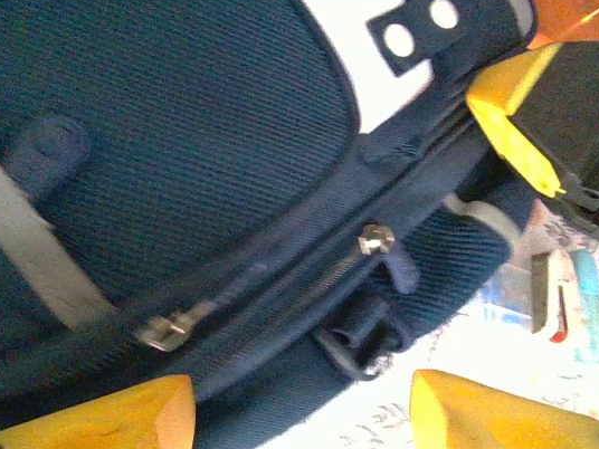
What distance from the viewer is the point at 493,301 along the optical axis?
28.1cm

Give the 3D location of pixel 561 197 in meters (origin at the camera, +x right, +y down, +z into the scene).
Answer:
(0.107, -0.011, 0.178)

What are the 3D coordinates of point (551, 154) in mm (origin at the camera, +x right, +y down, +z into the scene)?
(95, -26, 165)

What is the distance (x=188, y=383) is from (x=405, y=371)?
0.19 metres

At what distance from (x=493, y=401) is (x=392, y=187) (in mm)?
115

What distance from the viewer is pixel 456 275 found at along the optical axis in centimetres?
20.5

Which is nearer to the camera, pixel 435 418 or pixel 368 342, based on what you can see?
pixel 435 418

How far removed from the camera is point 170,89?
0.13m

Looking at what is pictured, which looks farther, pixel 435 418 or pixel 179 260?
pixel 179 260

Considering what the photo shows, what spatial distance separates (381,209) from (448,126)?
0.06m

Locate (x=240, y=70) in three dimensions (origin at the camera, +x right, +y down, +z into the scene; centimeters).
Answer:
(-1.9, -4.9, 13.9)

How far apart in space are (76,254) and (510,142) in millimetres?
174

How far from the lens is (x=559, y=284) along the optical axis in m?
0.29

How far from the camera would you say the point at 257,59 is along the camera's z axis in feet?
0.47

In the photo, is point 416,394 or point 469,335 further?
point 469,335

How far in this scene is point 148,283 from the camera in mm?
127

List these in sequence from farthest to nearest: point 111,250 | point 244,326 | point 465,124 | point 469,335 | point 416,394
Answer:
point 469,335, point 465,124, point 244,326, point 111,250, point 416,394

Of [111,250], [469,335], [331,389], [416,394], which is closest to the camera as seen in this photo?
[416,394]

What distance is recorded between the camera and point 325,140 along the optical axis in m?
0.15

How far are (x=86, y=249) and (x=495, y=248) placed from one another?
180 millimetres

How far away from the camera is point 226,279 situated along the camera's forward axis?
13.7cm

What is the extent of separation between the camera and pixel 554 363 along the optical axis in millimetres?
309

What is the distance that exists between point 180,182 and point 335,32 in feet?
0.27
